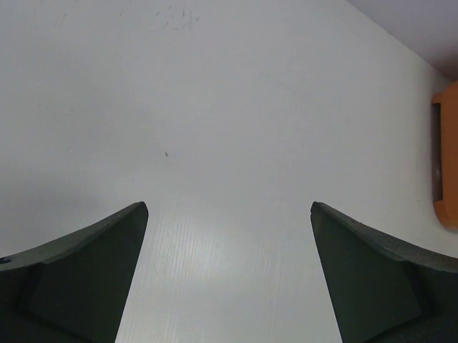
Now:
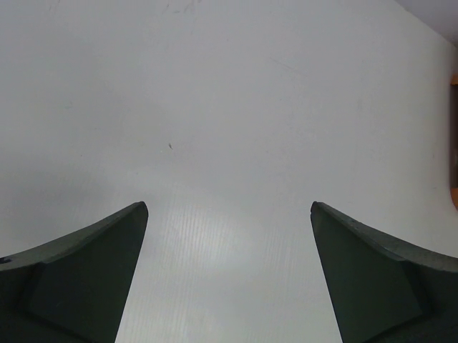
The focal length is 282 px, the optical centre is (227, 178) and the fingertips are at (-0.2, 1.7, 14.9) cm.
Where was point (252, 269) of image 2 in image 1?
[244, 278]
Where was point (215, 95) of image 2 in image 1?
[209, 106]
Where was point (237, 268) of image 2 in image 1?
[229, 276]
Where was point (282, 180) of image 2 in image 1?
[273, 189]
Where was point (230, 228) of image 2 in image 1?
[223, 236]
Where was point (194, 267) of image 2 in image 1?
[187, 275]
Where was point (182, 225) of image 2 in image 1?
[176, 230]
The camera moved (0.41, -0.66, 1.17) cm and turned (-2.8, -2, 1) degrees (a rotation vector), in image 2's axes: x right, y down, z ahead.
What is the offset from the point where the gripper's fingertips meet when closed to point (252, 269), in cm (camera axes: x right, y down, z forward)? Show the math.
Same point in image 1: (244, 278)
Lens distortion: small
With the camera's turn undone = (244, 278) rotated by (2.8, 2, -1) degrees = (255, 263)
Disparity in y = 263 - 269 = -6 px, too small to triangulate
Depth ~ 35.9 cm
Right of the camera = (x - centre x) * depth / focal length = (252 - 227) * 35.9 / 282 = 3.2 cm
Down from the camera = (y - centre y) * depth / focal length = (269 - 178) * 35.9 / 282 = 11.6 cm
Offset = (right, down, depth) - fingertips = (3.2, 11.6, 35.9) - (-0.2, 1.7, 14.9) = (3.4, 9.9, 21.0) cm
If I closed now, would that point be between the fingertips? no
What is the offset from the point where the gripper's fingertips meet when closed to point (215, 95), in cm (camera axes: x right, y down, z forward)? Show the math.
Same point in image 1: (209, 106)
Lens distortion: small
With the camera's turn undone = (209, 106) rotated by (2.8, 2, -1) degrees = (217, 92)
Disparity in y = 92 - 95 = -3 px, too small to triangulate
Depth ~ 36.2 cm
Right of the camera = (x - centre x) * depth / focal length = (215 - 227) * 36.2 / 282 = -1.5 cm
Down from the camera = (y - centre y) * depth / focal length = (95 - 178) * 36.2 / 282 = -10.7 cm
Offset = (right, down, depth) - fingertips = (-1.5, -10.7, 36.2) - (-0.2, 1.7, 14.9) = (-1.3, -12.4, 21.3) cm
If I closed now, would that point be between the fingertips? no
